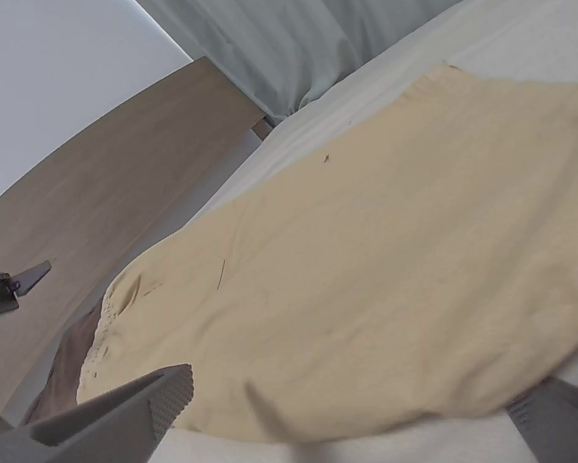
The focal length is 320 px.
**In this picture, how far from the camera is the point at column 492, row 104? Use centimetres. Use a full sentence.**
The point at column 492, row 104 sits 13.5 cm from the camera.

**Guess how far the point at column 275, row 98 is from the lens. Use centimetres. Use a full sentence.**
Relative to the camera, the point at column 275, row 98 sits at a depth of 131.7 cm.

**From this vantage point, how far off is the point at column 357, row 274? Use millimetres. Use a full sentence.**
The camera is separated from the point at column 357, row 274 by 121 mm.

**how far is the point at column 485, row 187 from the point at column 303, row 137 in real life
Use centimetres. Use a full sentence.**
From the point at column 303, row 137 to the point at column 485, row 187 it is 53.3 cm.

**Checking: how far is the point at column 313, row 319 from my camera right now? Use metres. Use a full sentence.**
The estimated depth of the point at column 313, row 319 from the camera is 0.119 m.

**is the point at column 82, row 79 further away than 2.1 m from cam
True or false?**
false

